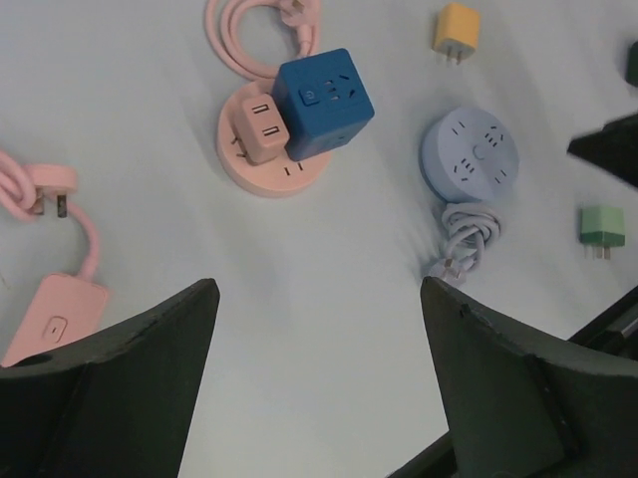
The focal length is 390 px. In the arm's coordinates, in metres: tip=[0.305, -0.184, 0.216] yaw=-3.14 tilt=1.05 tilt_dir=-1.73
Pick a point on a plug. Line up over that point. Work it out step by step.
Plug: at (460, 20)
Where the gripper would land: (256, 294)
Error right in the image ≈ 0.201 m
Error up in the image ≈ 0.284 m
Image right, in the arm's axes = (cos(yaw), sin(yaw)) = (cos(-3.14), sin(-3.14)) = (-1.000, -0.002)
Image up, in the arm's axes = (-sin(yaw), cos(yaw)) = (0.002, -1.000)
Move = error right · image right + error up · image up = 0.201 · (-1.000, -0.002) + 0.284 · (0.002, -1.000) = (-0.200, -0.284) m
New position = tip + move = (0.305, -0.184) + (-0.200, -0.284) = (0.105, -0.468) m
Length of the move = √((-0.200)² + (-0.284)²) = 0.347 m
Lined up before moving (within 0.02 m)? 0.347 ≥ 0.02, so no
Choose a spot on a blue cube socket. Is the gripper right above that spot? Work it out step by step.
Blue cube socket: at (320, 95)
Where the gripper would land: (256, 294)
Error right in the image ≈ 0.032 m
Error up in the image ≈ 0.142 m
Image right, in the arm's axes = (cos(yaw), sin(yaw)) = (cos(-3.14), sin(-3.14)) = (-1.000, -0.002)
Image up, in the arm's axes = (-sin(yaw), cos(yaw)) = (0.002, -1.000)
Move = error right · image right + error up · image up = 0.032 · (-1.000, -0.002) + 0.142 · (0.002, -1.000) = (-0.032, -0.142) m
New position = tip + move = (0.305, -0.184) + (-0.032, -0.142) = (0.273, -0.326) m
Length of the move = √((-0.032)² + (-0.142)²) = 0.146 m
Lined up (within 0.02 m)? 0.146 ≥ 0.02, so no
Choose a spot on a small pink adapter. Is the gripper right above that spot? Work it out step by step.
Small pink adapter: at (67, 306)
Where the gripper would land: (256, 294)
Error right in the image ≈ -0.137 m
Error up in the image ≈ -0.010 m
Image right, in the arm's axes = (cos(yaw), sin(yaw)) = (cos(-3.14), sin(-3.14)) = (-1.000, -0.002)
Image up, in the arm's axes = (-sin(yaw), cos(yaw)) = (0.002, -1.000)
Move = error right · image right + error up · image up = -0.137 · (-1.000, -0.002) + (-0.010) · (0.002, -1.000) = (0.137, 0.010) m
New position = tip + move = (0.305, -0.184) + (0.137, 0.010) = (0.442, -0.174) m
Length of the move = √(0.137² + 0.010²) = 0.137 m
Lined up (within 0.02 m)? 0.137 ≥ 0.02, so no
